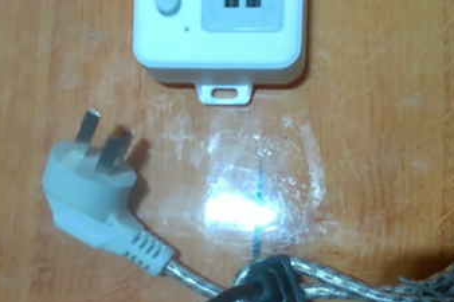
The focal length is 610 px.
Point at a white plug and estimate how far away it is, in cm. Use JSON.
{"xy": [87, 180], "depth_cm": 24.9}
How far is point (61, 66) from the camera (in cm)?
28.5
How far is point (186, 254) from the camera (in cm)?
27.9
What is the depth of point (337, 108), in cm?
27.3
